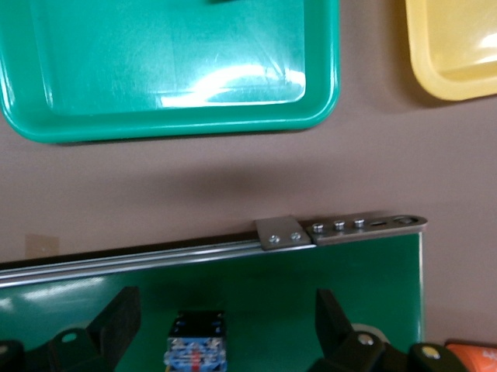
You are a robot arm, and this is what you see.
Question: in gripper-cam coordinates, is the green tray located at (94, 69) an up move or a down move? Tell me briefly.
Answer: Go up to aim at the green tray located at (94, 69).

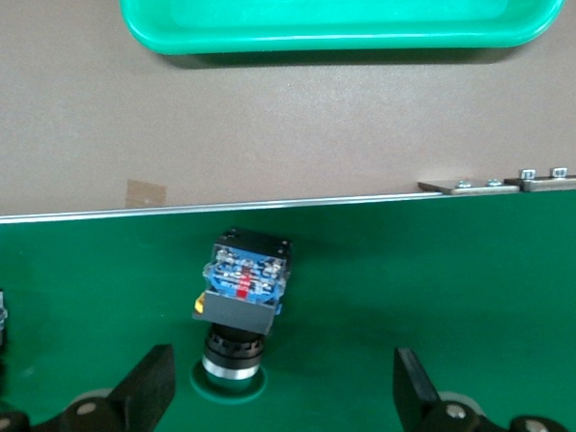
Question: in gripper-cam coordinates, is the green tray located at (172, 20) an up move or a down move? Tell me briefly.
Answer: Go up to aim at the green tray located at (172, 20).

